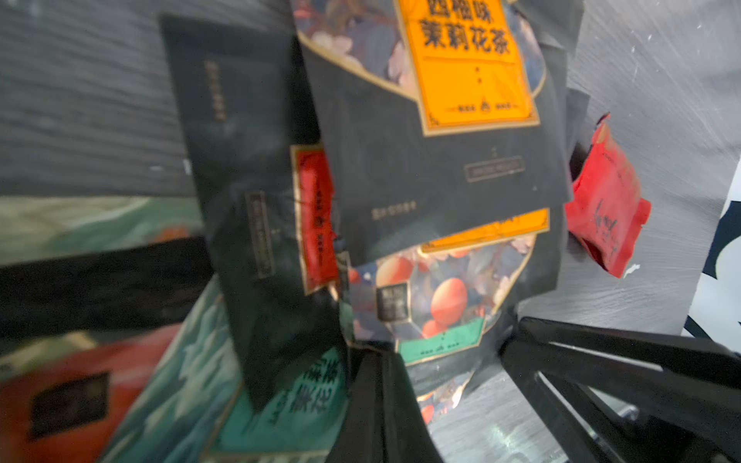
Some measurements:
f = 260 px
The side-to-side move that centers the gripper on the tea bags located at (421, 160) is 1 cm to the right.
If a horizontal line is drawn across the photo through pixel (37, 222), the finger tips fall below it.
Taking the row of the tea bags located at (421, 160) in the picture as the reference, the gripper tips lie below it.
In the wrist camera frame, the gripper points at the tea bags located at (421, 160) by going up.
